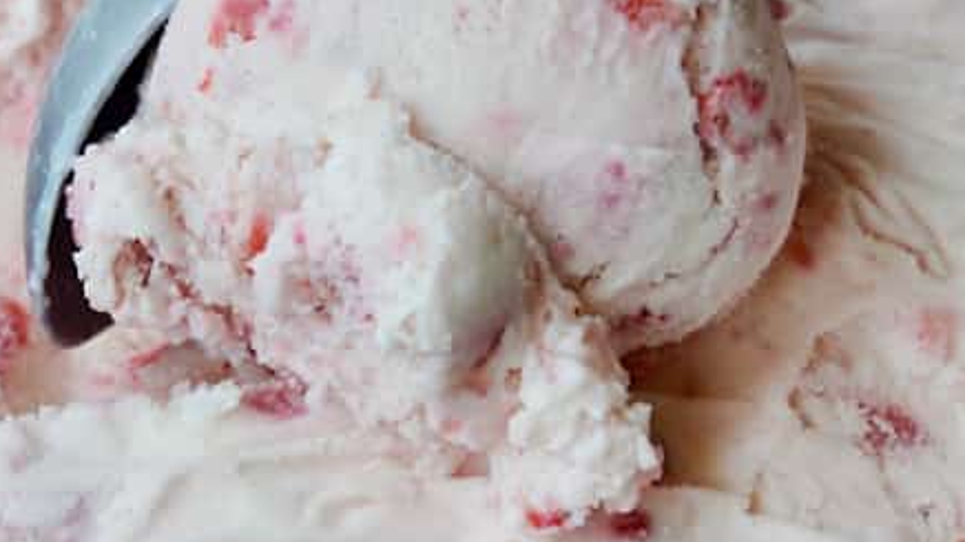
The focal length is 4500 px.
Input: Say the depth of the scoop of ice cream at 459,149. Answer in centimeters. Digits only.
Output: 36.4
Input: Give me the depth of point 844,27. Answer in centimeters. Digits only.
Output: 39.1
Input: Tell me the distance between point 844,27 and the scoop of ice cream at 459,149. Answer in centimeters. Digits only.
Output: 4.6
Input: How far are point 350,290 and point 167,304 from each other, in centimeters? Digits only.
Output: 2.0
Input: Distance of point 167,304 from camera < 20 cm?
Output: Nope
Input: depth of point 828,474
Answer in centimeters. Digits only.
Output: 36.6
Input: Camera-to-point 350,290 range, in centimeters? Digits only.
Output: 36.0
